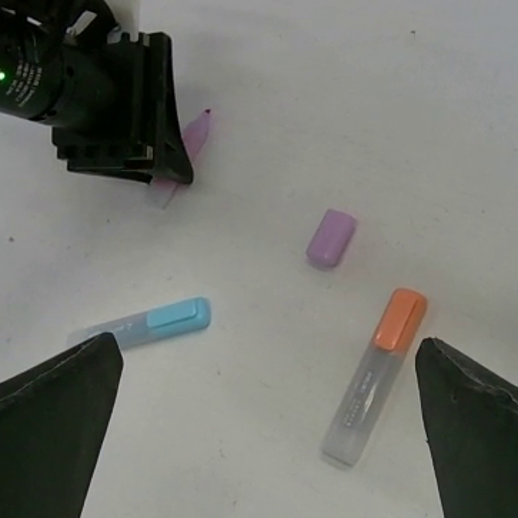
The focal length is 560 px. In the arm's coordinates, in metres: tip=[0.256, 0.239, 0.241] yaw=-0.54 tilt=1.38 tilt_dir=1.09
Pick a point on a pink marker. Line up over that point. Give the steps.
Pink marker: at (161, 189)
Going straight down, the gripper lands at: (394, 481)
Offset right in the picture ≈ -0.182 m
Offset up in the picture ≈ 0.251 m
Picture right, in the arm's axes = (cos(yaw), sin(yaw)) = (cos(-0.54), sin(-0.54)) = (0.858, -0.514)
Picture up, in the arm's axes = (-sin(yaw), cos(yaw)) = (0.514, 0.858)
Move = offset right × picture right + offset up × picture up = -0.182 × (0.858, -0.514) + 0.251 × (0.514, 0.858) = (-0.027, 0.309) m
New position = tip + move = (0.256, 0.239) + (-0.027, 0.309) = (0.229, 0.548) m
Length of the move = √((-0.027)² + 0.309²) = 0.310 m
Lined up before the move (within 0.02 m)? 0.310 ≥ 0.02, so no
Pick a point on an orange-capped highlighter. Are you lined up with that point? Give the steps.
Orange-capped highlighter: at (380, 366)
Going straight down, the gripper lands at: (394, 481)
Offset right in the picture ≈ -0.004 m
Offset up in the picture ≈ 0.072 m
Picture right, in the arm's axes = (cos(yaw), sin(yaw)) = (cos(-0.54), sin(-0.54)) = (0.858, -0.514)
Picture up, in the arm's axes = (-sin(yaw), cos(yaw)) = (0.514, 0.858)
Move = offset right × picture right + offset up × picture up = -0.004 × (0.858, -0.514) + 0.072 × (0.514, 0.858) = (0.034, 0.064) m
New position = tip + move = (0.256, 0.239) + (0.034, 0.064) = (0.290, 0.303) m
Length of the move = √(0.034² + 0.064²) = 0.072 m
Lined up (within 0.02 m)? 0.072 ≥ 0.02, so no
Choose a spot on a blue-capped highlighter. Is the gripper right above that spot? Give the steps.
Blue-capped highlighter: at (180, 317)
Going straight down, the gripper lands at: (394, 481)
Offset right in the picture ≈ -0.145 m
Offset up in the picture ≈ 0.119 m
Picture right, in the arm's axes = (cos(yaw), sin(yaw)) = (cos(-0.54), sin(-0.54)) = (0.858, -0.514)
Picture up, in the arm's axes = (-sin(yaw), cos(yaw)) = (0.514, 0.858)
Move = offset right × picture right + offset up × picture up = -0.145 × (0.858, -0.514) + 0.119 × (0.514, 0.858) = (-0.063, 0.177) m
New position = tip + move = (0.256, 0.239) + (-0.063, 0.177) = (0.193, 0.416) m
Length of the move = √((-0.063)² + 0.177²) = 0.188 m
Lined up (within 0.02 m)? 0.188 ≥ 0.02, so no
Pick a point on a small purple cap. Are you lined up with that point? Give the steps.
Small purple cap: at (326, 249)
Going straight down, the gripper lands at: (394, 481)
Offset right in the picture ≈ -0.034 m
Offset up in the picture ≈ 0.157 m
Picture right, in the arm's axes = (cos(yaw), sin(yaw)) = (cos(-0.54), sin(-0.54)) = (0.858, -0.514)
Picture up, in the arm's axes = (-sin(yaw), cos(yaw)) = (0.514, 0.858)
Move = offset right × picture right + offset up × picture up = -0.034 × (0.858, -0.514) + 0.157 × (0.514, 0.858) = (0.052, 0.152) m
New position = tip + move = (0.256, 0.239) + (0.052, 0.152) = (0.308, 0.391) m
Length of the move = √(0.052² + 0.152²) = 0.161 m
Lined up (within 0.02 m)? 0.161 ≥ 0.02, so no
